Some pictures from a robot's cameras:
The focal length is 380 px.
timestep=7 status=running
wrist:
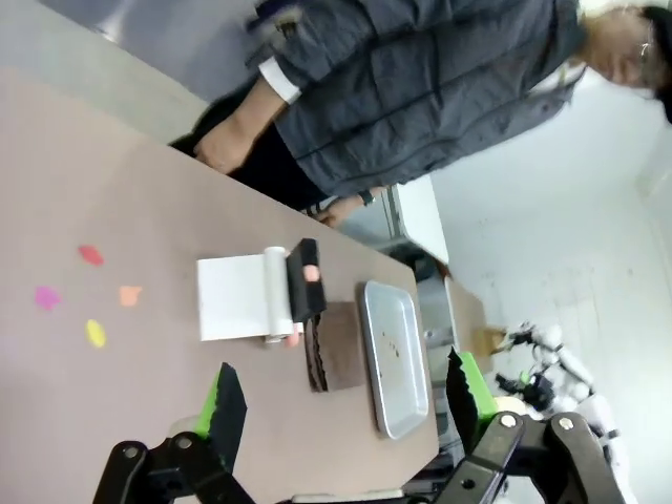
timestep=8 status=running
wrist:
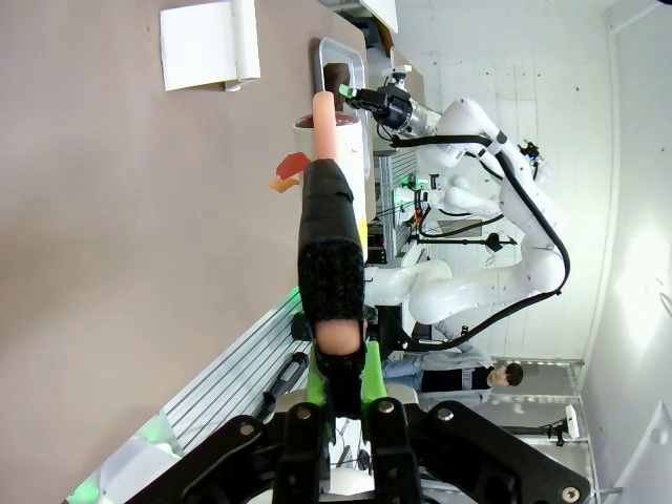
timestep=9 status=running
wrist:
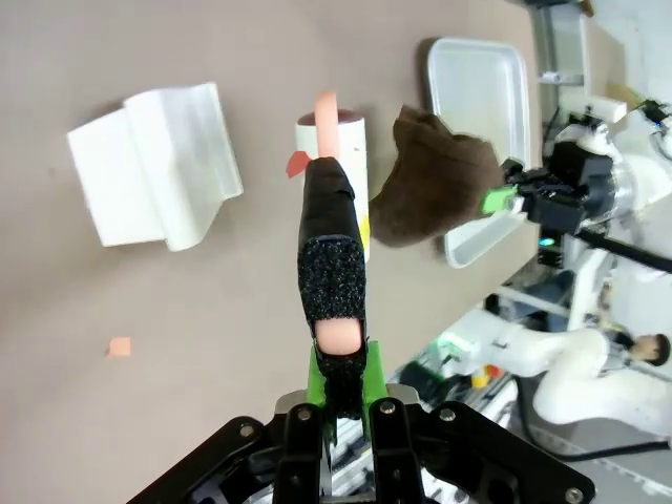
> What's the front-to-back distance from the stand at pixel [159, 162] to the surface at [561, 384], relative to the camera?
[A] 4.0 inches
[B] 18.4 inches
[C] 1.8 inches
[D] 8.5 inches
[B] 18.4 inches
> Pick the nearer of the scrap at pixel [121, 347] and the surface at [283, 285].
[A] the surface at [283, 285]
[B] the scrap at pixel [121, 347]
[B] the scrap at pixel [121, 347]
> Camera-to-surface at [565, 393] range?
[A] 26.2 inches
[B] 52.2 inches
[A] 26.2 inches
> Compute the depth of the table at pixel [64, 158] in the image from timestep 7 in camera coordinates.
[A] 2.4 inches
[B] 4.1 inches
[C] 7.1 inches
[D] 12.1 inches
[D] 12.1 inches
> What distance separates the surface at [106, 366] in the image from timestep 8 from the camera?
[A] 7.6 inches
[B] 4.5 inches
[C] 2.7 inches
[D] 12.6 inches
[D] 12.6 inches
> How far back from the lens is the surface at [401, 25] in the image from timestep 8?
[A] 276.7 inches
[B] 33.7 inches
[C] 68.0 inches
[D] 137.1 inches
[D] 137.1 inches
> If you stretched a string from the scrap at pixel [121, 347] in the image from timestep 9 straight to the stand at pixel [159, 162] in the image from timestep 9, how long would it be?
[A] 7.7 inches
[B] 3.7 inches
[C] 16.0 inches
[A] 7.7 inches
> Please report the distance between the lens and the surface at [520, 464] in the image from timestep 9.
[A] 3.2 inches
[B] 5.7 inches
[A] 3.2 inches
